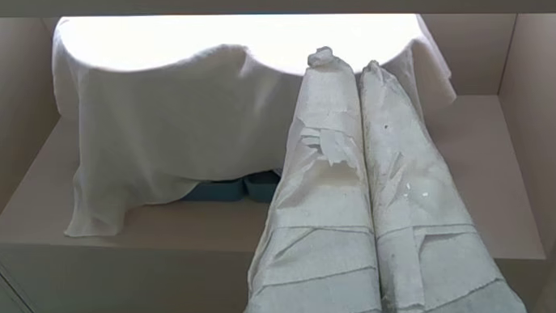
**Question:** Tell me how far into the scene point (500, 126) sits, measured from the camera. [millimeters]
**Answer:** 882

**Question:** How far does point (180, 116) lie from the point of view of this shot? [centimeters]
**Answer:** 71.4

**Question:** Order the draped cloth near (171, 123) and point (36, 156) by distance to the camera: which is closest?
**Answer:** draped cloth near (171, 123)

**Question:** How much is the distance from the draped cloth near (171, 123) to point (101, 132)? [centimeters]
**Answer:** 10.2

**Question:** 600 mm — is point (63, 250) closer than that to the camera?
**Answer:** no

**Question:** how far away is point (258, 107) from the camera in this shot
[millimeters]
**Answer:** 680

